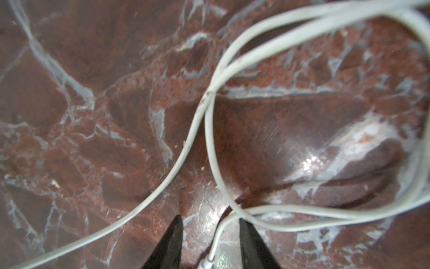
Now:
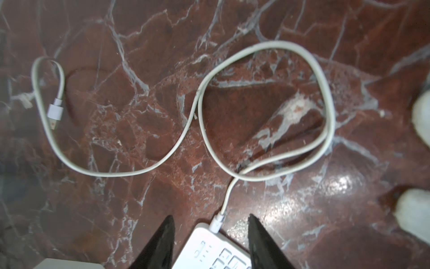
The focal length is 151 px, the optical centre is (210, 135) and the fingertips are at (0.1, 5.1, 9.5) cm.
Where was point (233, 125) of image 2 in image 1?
[253, 161]
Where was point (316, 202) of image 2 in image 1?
[367, 261]
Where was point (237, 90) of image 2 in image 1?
[263, 104]
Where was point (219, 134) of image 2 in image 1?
[227, 174]
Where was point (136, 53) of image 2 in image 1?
[54, 23]
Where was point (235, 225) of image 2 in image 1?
out of view
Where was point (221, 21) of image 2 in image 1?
out of view
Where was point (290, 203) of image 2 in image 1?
[329, 262]
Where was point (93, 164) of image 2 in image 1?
[16, 214]
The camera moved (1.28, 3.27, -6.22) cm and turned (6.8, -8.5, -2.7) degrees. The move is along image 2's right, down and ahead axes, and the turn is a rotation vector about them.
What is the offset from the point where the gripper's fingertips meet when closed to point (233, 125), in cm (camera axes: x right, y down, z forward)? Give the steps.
In image 1: (253, 161)
Lens distortion: small
Without the rotation = (253, 161) rotated by (-6.8, 8.5, 2.7) degrees = (278, 185)
Shift in y = 185 - 125 = 60 px
Pixels from centre = 185 - 135 = 50 px
Depth = (focal length × move down - pixels from centre × move ahead) / shift = (151 × 3.27 - 50 × (-6.22)) / 60 = (493.77 - (-311)) / 60 = 804.77 / 60 = 13.4 cm
Right of the camera = (x - centre x) × depth / focal length = (233 - 210) × 13.4 / 151 = 2.0 cm
Down from the camera = (y - centre y) × depth / focal length = (125 - 135) × 13.4 / 151 = -0.9 cm
Offset = (right, down, depth) - fingertips = (2.0, -0.9, 13.4) - (0.1, 5.1, 9.5) = (1.9, -6.0, 3.9) cm
Is that point where the fingertips would close? no
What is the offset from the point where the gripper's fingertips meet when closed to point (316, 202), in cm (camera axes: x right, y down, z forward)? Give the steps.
In image 1: (367, 261)
Lens distortion: small
Without the rotation = (367, 261) rotated by (-6.8, 8.5, 2.7) degrees = (443, 339)
Shift in y = 339 - 202 = 137 px
Pixels from centre = 339 - 135 = 204 px
Depth = (focal length × move down - pixels from centre × move ahead) / shift = (151 × 3.27 - 204 × (-6.22)) / 137 = (493.77 - (-1268.88)) / 137 = 1762.65 / 137 = 12.9 cm
Right of the camera ≈ 9.2 cm
Down from the camera ≈ 5.3 cm
Offset = (right, down, depth) - fingertips = (9.2, 5.3, 12.9) - (0.1, 5.1, 9.5) = (9.1, 0.2, 3.4) cm
Is that point where the fingertips would close? no
